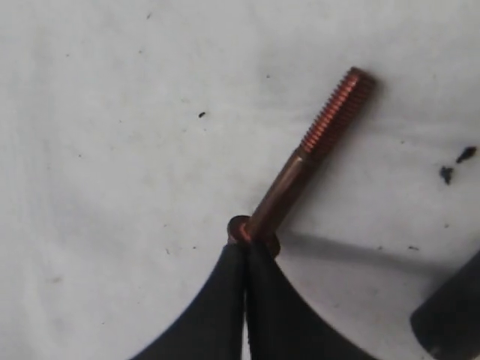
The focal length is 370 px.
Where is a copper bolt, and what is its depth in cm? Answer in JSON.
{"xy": [347, 100], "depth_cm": 9.7}
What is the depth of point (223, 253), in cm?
11.4
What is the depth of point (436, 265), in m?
0.106
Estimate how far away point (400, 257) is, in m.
0.110
